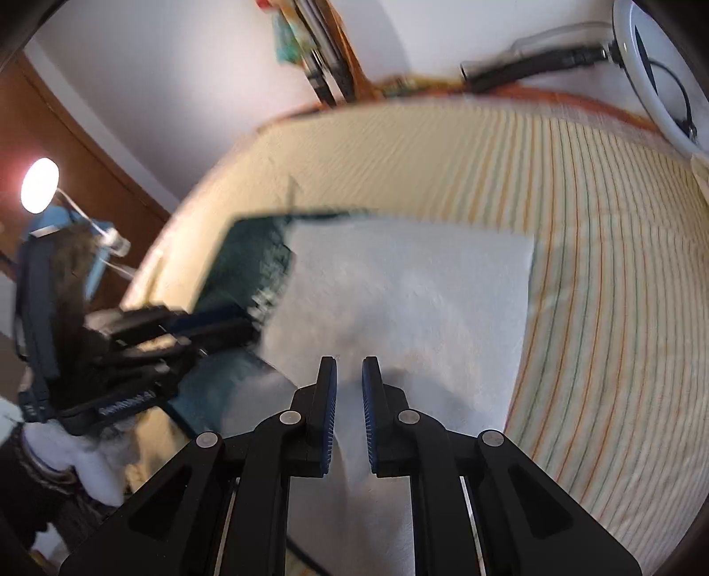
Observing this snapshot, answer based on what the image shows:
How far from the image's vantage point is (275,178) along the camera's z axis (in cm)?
29.5

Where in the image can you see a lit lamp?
(40,184)

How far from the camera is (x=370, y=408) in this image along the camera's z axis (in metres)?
0.085

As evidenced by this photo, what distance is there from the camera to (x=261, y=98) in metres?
0.465

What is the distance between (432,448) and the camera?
0.205ft

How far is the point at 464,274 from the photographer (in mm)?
135

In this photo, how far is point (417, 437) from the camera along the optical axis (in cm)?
6.7

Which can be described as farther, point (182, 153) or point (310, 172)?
point (182, 153)

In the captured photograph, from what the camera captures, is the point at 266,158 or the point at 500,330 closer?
the point at 500,330

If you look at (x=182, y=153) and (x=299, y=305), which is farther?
(x=182, y=153)

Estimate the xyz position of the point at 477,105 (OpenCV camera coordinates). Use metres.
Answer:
(0.140, -0.205, 0.221)

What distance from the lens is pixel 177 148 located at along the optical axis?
2.652ft

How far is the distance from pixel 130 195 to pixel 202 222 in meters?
1.350

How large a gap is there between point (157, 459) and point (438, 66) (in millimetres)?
573

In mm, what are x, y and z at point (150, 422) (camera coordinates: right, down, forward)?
(-193, 125, 190)

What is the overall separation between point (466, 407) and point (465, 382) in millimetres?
12

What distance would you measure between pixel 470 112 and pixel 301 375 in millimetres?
287

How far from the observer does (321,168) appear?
26.1cm
